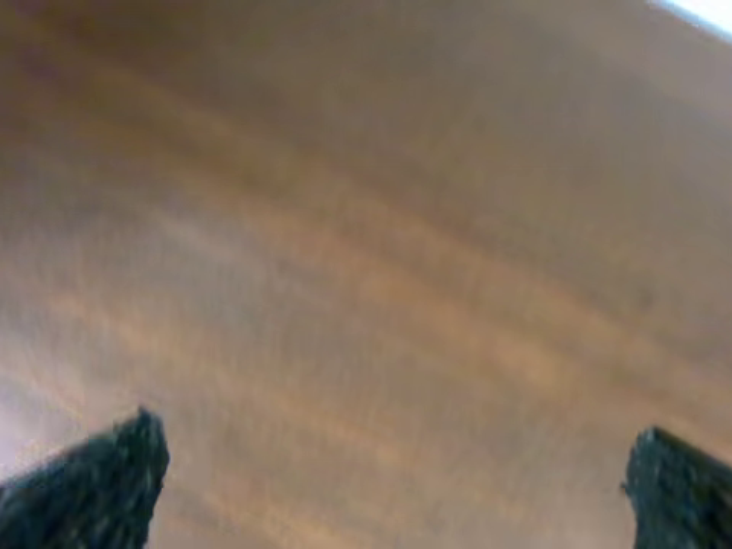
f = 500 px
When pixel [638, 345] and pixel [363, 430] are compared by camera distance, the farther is pixel [638, 345].
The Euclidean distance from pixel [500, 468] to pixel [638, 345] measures 14.7 cm.
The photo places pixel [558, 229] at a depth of 38.9 cm.
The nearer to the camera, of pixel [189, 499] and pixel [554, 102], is pixel [189, 499].
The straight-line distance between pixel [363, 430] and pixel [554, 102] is 33.6 cm.
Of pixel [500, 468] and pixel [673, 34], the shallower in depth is pixel [500, 468].
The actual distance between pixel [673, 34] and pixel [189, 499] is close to 62.3 cm.
